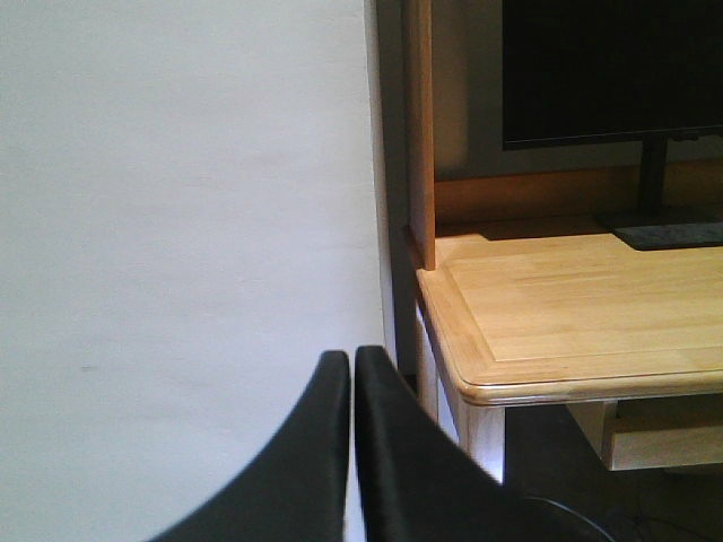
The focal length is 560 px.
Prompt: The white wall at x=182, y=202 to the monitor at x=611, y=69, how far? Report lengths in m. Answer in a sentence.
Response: Going straight from the white wall at x=182, y=202 to the monitor at x=611, y=69 covers 0.628 m.

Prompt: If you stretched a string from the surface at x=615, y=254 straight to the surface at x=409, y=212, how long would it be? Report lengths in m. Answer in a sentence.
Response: A string stretched from the surface at x=615, y=254 to the surface at x=409, y=212 would measure 0.321 m.

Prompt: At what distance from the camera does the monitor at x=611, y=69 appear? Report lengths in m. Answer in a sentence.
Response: Along the camera's viewing axis, the monitor at x=611, y=69 is 0.796 m out.

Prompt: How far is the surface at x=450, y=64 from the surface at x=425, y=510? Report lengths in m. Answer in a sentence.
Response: The real-world distance between the surface at x=450, y=64 and the surface at x=425, y=510 is approximately 0.974 m.

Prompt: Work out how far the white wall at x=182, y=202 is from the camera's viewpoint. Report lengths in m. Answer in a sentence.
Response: The range from the camera to the white wall at x=182, y=202 is 0.773 m.

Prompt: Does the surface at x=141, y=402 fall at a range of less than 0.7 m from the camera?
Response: no

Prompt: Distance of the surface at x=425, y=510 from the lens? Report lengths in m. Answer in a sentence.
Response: The picture puts the surface at x=425, y=510 at a depth of 0.064 m.

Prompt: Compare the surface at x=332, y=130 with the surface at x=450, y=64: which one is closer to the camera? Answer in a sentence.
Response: In this photo, of the surface at x=332, y=130 and the surface at x=450, y=64, the one closer to the camera is the surface at x=332, y=130.

